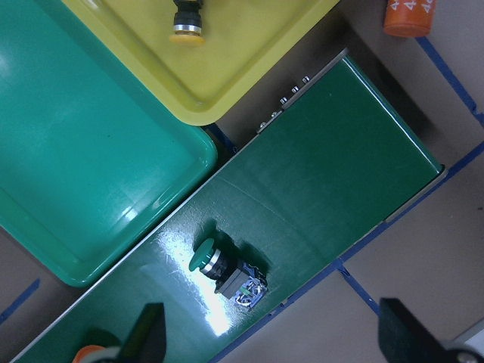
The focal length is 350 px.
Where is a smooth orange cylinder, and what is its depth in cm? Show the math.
Position in the image: (409, 18)
Endpoints: (385, 18), (432, 18)
Apparent span = 432 − 385 = 47 px
Actual span ≈ 4.3 cm
Depth = focal length × actual span ÷ apparent span = 350 × 4.3 ÷ 47 = 32.0 cm
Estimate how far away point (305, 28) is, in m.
0.312
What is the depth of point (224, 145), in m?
0.385
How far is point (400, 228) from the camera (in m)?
0.415
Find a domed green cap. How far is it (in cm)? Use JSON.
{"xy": [206, 251], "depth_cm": 33.7}
